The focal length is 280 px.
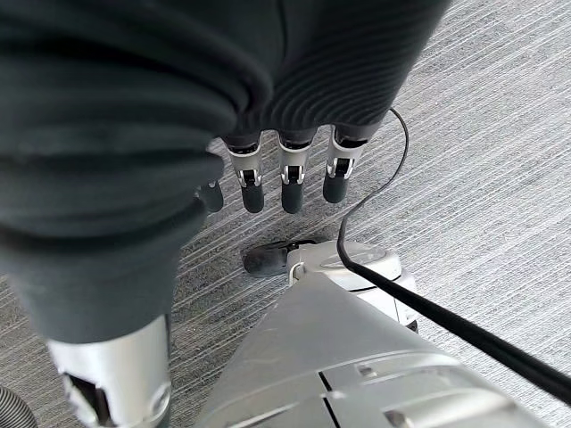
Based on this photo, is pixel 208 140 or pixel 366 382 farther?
pixel 366 382

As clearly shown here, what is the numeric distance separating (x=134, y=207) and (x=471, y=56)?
755mm

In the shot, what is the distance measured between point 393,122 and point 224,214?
1.304 feet

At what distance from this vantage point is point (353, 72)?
7.2 centimetres

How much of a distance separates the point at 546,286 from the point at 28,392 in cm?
112.6

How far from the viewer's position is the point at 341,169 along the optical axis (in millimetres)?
199

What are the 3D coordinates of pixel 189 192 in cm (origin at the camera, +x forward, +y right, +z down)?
(6.4, -1.9, -0.8)

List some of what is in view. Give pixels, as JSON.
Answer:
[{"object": "grey floor", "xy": [482, 134]}]

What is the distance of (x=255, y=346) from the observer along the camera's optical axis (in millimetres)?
171

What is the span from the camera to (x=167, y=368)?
76mm

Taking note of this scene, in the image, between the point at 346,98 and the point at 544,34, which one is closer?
the point at 346,98

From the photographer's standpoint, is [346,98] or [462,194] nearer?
[346,98]

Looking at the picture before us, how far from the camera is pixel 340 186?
0.707 feet

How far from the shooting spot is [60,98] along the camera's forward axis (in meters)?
0.038

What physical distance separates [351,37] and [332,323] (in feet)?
0.518

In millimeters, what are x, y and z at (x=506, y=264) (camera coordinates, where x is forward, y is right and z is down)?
(570, 474, 70)

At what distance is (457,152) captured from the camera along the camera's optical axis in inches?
22.50

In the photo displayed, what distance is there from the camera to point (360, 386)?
0.120 metres
